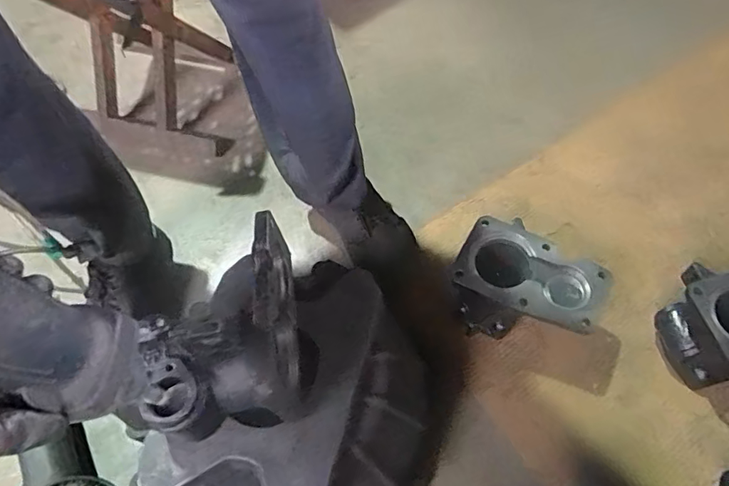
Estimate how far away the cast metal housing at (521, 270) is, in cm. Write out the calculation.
Edge pixels: (450, 274), (611, 274)
Real span ≈ 21.8 cm
Apparent span = 611 - 450 = 161 px
Focal length ≈ 500 px
Depth = focal length · real span / apparent span = 500 · 21.8 / 161 = 67.7 cm
